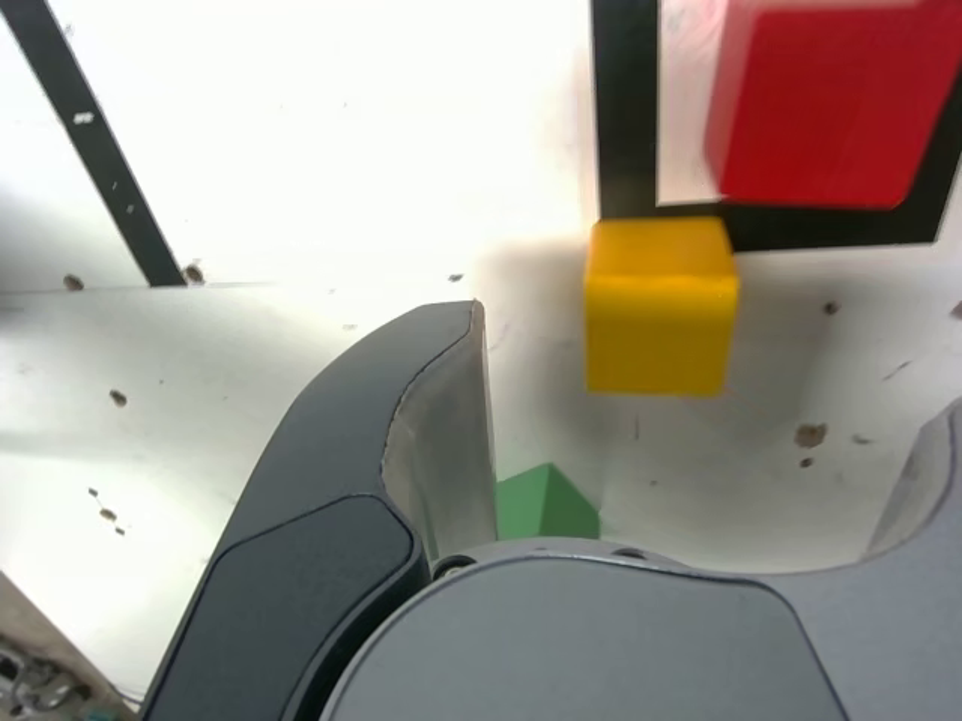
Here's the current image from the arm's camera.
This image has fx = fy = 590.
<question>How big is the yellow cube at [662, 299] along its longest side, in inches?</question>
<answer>2.2 inches</answer>
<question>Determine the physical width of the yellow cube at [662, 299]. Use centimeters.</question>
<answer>3.9 centimeters</answer>
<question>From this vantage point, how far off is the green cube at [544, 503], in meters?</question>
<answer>0.242 meters</answer>
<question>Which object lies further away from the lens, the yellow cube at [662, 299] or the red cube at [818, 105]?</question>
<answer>the yellow cube</answer>
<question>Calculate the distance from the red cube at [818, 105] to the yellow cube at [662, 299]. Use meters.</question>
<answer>0.054 meters</answer>
